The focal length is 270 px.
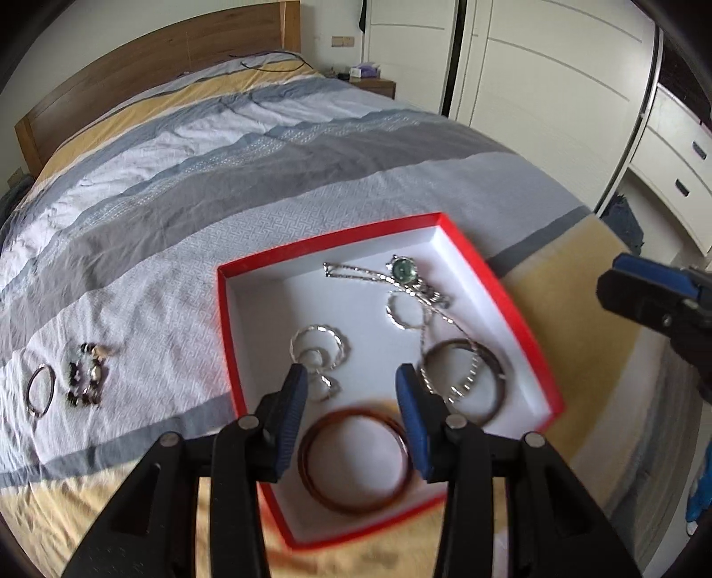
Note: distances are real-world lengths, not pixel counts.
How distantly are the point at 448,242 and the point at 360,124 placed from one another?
0.37 metres

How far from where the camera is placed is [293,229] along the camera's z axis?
0.865 ft

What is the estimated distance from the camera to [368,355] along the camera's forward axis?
198 mm

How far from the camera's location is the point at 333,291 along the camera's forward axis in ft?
0.74

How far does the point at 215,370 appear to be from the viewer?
18.3 centimetres

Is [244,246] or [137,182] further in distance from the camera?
[137,182]

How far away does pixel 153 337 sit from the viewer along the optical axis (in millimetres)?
193

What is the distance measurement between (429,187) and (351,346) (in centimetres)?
23.2

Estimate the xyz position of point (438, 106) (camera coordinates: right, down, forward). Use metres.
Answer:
(0.467, -1.039, 1.149)

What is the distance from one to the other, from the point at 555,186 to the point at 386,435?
520mm

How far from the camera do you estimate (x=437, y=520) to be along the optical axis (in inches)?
4.93

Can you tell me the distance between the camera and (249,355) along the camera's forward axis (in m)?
0.19

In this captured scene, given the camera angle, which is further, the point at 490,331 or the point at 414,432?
the point at 490,331

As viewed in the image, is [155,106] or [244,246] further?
[155,106]

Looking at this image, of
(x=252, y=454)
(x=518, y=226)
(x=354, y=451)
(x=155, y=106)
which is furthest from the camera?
(x=155, y=106)

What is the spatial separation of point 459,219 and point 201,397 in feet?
1.00

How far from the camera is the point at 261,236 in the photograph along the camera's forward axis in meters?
0.26

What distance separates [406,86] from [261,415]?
1784 millimetres

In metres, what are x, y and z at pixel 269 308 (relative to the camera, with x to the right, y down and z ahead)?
(-0.067, 0.008, 0.213)

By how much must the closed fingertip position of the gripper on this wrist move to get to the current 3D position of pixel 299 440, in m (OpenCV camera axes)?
(-0.034, 0.058, 0.029)

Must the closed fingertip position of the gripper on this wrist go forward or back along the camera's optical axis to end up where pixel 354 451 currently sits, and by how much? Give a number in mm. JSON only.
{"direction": "forward", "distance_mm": 28}

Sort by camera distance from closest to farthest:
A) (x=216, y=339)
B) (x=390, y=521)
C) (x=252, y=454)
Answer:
(x=252, y=454)
(x=390, y=521)
(x=216, y=339)

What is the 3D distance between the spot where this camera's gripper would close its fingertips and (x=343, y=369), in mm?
63

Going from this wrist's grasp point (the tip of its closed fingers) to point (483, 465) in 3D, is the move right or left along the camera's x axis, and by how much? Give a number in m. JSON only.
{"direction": "right", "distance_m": 0.034}

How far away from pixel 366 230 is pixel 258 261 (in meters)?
0.09

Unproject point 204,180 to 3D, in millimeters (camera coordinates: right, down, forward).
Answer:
(-215, -174, 329)

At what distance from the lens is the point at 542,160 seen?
0.83 meters
